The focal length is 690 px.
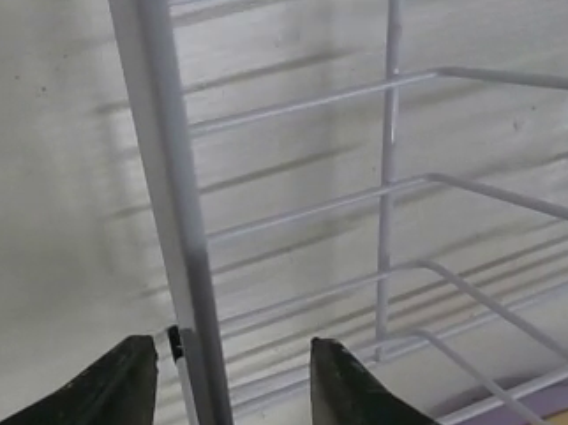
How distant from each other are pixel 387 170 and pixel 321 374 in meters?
0.101

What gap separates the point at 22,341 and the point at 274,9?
0.370 feet

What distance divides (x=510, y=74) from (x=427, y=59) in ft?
0.107

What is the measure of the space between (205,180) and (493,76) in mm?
92

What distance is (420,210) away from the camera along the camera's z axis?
228mm

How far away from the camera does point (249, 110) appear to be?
0.592 feet

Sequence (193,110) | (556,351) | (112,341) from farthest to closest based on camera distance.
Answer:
(556,351) → (112,341) → (193,110)

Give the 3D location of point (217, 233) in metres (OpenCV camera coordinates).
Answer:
(-0.019, 0.006, 0.194)

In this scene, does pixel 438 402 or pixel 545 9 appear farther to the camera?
pixel 438 402

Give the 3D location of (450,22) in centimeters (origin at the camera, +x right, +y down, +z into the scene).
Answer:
(4.5, -5.1, 19.2)

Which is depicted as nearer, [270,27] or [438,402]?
[270,27]

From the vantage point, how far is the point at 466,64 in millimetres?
203

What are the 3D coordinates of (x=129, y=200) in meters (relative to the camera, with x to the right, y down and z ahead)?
(-0.041, -0.003, 0.179)

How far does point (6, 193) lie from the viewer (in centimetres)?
16.4

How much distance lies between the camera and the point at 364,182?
21.0cm

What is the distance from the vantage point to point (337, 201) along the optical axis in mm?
206

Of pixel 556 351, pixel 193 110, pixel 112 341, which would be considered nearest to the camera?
pixel 193 110

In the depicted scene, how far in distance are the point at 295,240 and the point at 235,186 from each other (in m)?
0.031

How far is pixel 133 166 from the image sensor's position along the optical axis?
175 mm

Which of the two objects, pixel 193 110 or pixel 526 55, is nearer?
pixel 193 110

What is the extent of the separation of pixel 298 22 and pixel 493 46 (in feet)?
0.208

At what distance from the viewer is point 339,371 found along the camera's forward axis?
115 mm

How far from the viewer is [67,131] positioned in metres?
0.163
